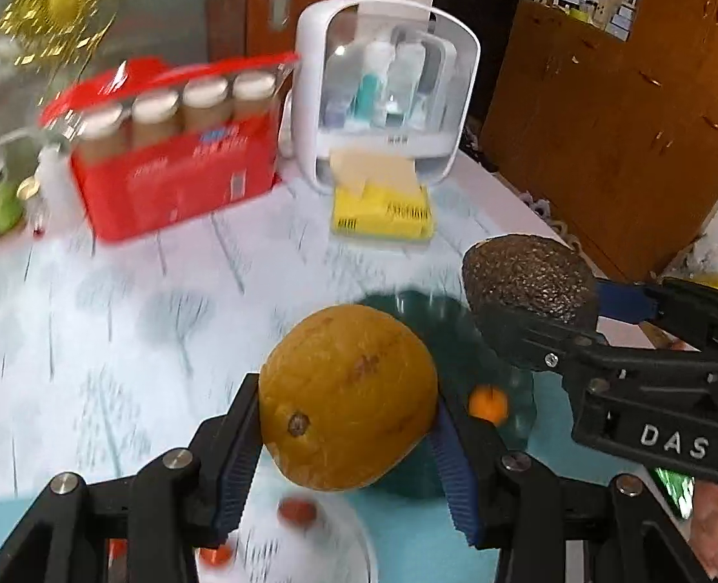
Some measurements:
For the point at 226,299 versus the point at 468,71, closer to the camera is the point at 226,299.
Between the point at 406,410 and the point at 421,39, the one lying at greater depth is the point at 421,39.
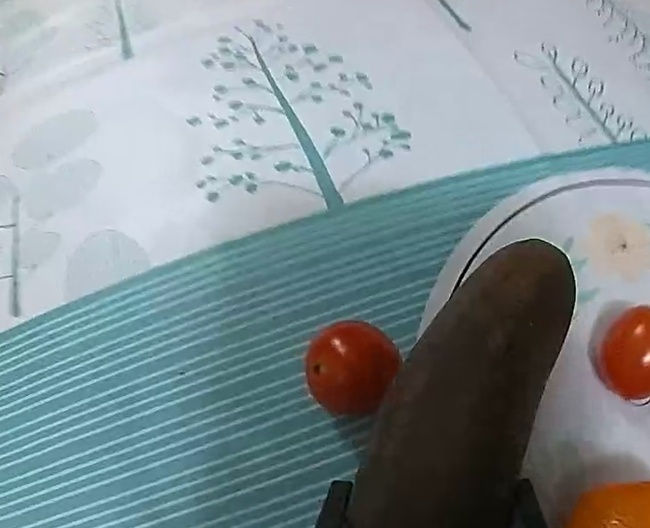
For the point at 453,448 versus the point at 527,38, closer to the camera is the point at 453,448.
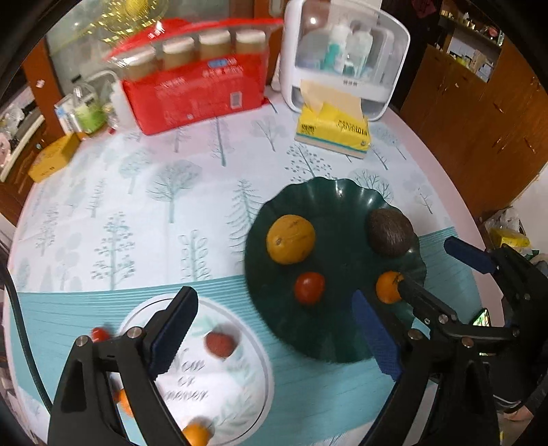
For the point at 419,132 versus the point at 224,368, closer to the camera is the point at 224,368.
